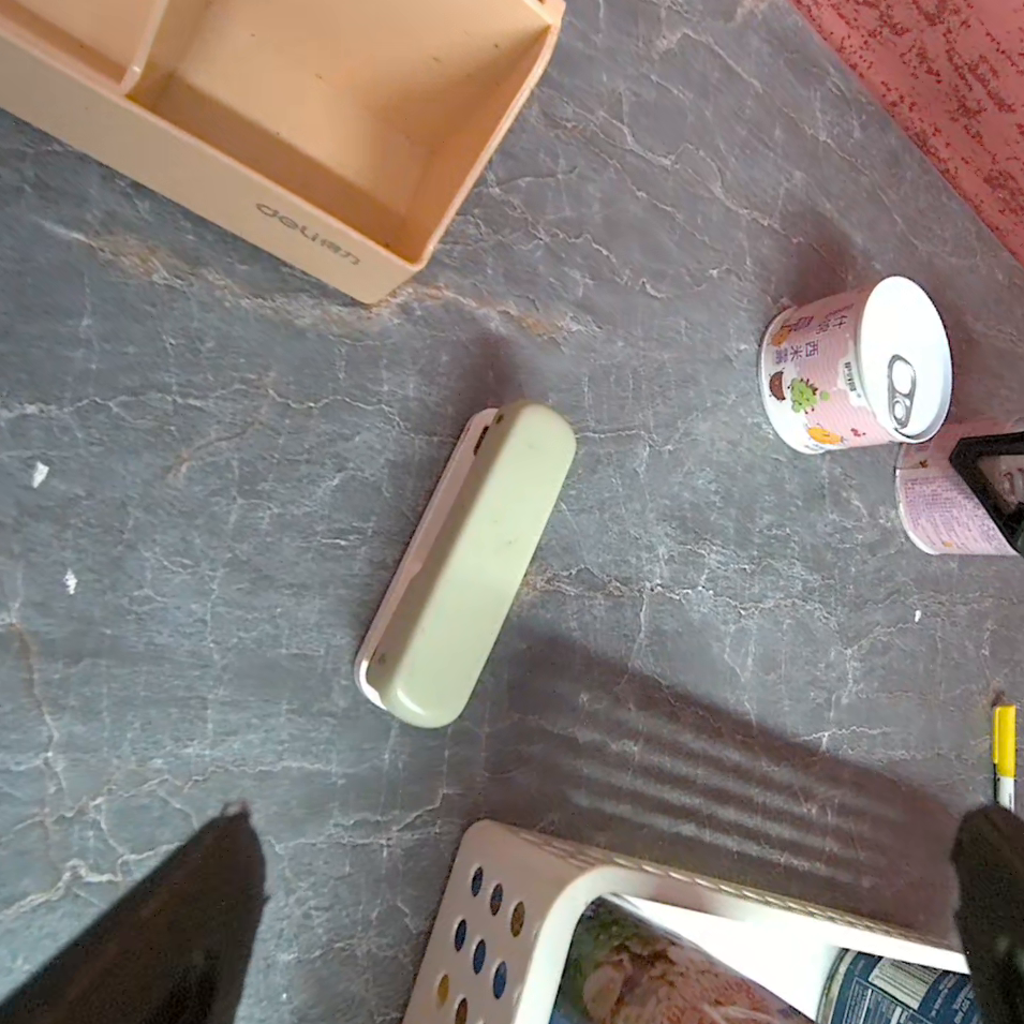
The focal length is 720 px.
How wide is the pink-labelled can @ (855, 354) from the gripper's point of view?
It's about 6.8 cm across.

